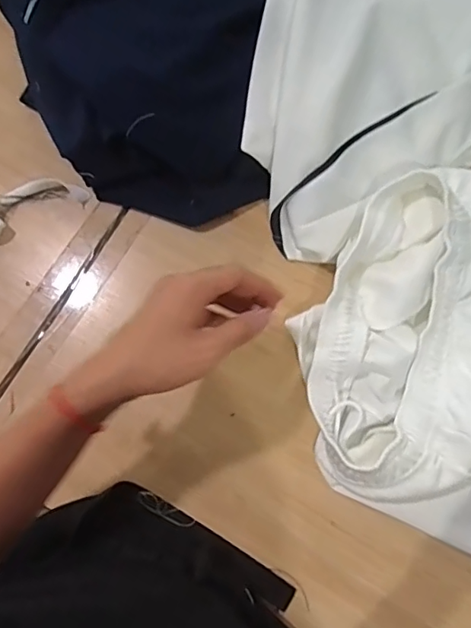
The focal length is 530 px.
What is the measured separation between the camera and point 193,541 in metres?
0.492

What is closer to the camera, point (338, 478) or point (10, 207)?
point (338, 478)

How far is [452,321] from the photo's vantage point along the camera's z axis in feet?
1.785

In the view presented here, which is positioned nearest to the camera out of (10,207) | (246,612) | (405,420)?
(246,612)

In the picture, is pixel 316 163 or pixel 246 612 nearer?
pixel 246 612

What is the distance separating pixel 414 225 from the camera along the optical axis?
0.551m

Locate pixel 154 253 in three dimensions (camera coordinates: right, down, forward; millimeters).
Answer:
(-91, -68, 590)

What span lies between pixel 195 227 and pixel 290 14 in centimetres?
23.3

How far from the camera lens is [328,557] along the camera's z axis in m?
0.528

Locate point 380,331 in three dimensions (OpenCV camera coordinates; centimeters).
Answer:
(14.6, 1.7, 53.1)

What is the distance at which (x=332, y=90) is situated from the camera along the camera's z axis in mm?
501

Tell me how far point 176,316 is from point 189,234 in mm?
230

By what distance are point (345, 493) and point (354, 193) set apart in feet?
0.994

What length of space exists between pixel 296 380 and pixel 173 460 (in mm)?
150

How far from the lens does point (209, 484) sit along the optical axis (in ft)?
1.758

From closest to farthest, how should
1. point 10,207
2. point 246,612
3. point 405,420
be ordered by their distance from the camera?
point 246,612
point 405,420
point 10,207

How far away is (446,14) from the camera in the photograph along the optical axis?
49.9 centimetres

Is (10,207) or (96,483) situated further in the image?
(10,207)

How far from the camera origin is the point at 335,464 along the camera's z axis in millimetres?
509

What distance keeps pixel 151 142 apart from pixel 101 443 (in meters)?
0.314

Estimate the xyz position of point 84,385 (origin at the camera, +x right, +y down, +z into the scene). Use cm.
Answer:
(-10.7, 5.0, 37.4)

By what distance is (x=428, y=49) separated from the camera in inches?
20.05

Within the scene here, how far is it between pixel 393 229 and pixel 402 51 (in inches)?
6.77
